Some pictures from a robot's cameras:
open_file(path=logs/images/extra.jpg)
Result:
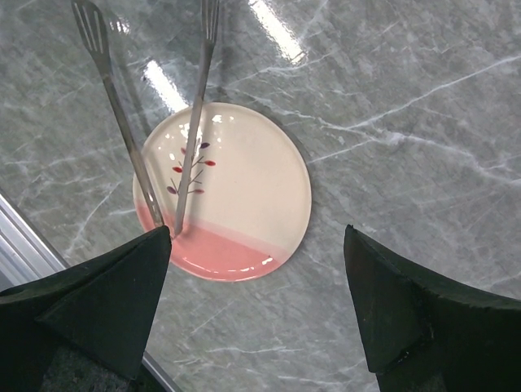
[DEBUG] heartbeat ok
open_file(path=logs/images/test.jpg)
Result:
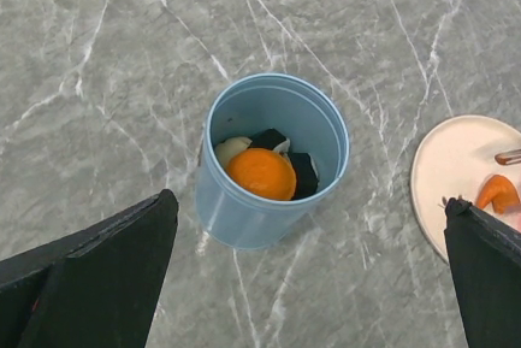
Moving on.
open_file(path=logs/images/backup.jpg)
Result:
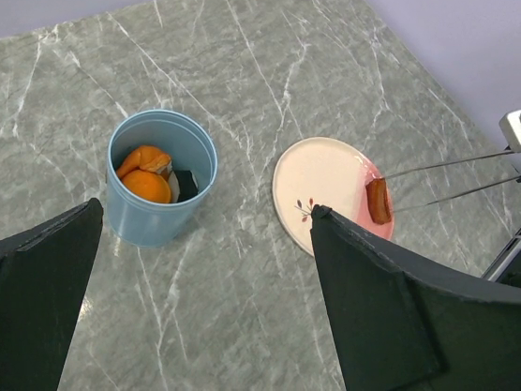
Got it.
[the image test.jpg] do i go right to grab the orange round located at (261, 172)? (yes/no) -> No
